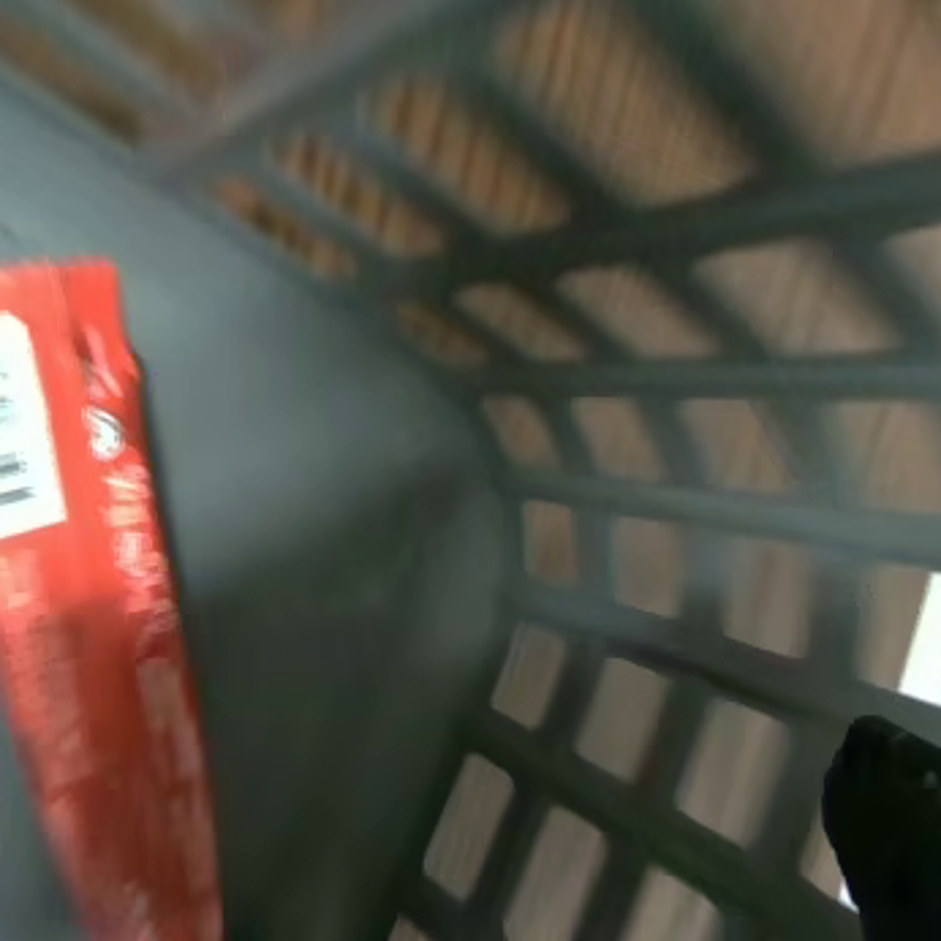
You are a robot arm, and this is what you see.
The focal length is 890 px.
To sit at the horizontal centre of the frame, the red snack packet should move right.
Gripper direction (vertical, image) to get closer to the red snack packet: up.
